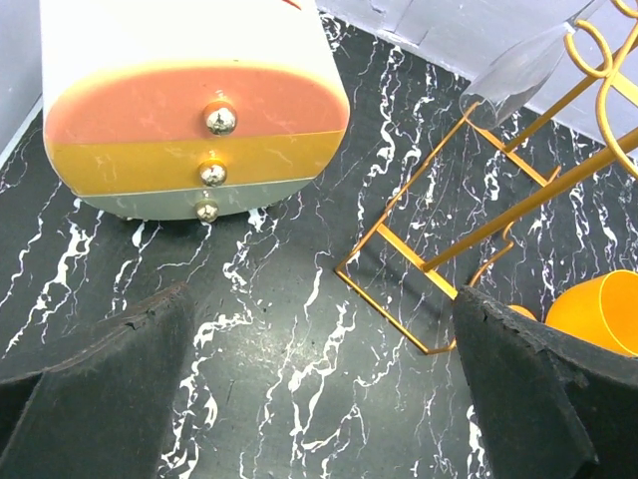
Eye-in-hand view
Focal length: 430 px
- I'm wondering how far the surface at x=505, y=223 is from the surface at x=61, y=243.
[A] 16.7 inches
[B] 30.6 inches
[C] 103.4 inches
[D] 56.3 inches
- [A]
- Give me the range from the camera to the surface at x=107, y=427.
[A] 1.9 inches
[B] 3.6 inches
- [B]
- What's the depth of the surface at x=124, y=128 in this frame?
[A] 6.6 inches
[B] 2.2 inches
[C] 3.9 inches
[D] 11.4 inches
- [D]
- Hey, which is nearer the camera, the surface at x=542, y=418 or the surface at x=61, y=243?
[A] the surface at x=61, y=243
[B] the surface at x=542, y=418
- [B]
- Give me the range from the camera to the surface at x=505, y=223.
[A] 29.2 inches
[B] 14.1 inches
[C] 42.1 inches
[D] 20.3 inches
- [B]
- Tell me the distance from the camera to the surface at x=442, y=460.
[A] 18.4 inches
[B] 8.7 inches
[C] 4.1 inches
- [A]
